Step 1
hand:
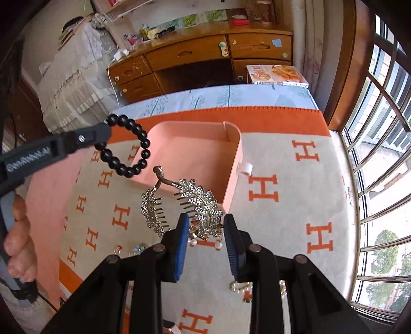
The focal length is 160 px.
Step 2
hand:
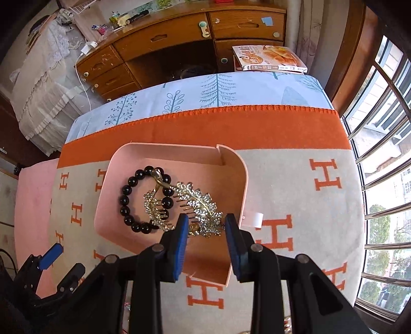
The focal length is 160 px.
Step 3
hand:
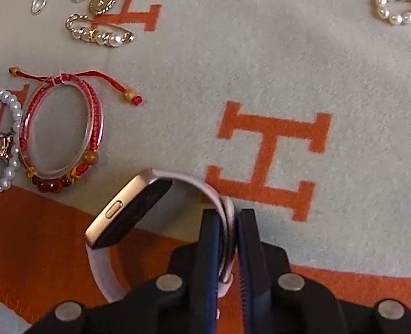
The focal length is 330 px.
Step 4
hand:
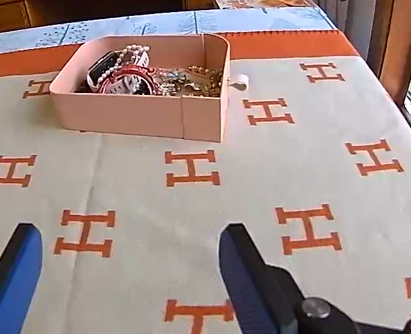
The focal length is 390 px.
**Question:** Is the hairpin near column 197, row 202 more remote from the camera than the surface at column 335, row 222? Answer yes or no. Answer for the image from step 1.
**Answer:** No

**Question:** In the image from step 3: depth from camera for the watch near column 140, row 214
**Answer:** Approx. 0.136 meters

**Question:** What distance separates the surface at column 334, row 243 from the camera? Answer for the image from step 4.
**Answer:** Approx. 0.283 meters

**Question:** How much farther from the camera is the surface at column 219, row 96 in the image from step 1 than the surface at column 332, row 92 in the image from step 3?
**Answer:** 0.224 meters

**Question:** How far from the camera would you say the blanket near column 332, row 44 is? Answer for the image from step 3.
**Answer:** Approx. 0.127 meters

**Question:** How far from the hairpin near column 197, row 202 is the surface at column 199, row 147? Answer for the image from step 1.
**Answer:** Approx. 0.179 meters

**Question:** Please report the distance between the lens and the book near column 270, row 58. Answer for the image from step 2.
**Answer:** Approx. 0.392 meters

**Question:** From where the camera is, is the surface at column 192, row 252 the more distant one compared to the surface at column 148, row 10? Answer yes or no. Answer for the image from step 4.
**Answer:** No

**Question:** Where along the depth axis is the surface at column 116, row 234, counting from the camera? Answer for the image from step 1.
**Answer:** Approx. 0.254 meters

